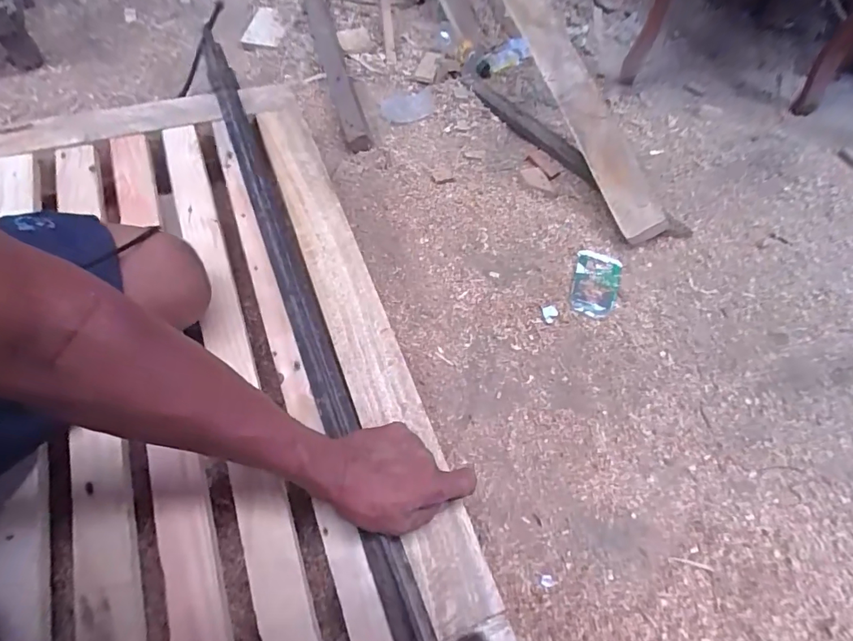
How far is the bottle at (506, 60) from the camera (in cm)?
107.6
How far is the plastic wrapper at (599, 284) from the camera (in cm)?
76.0
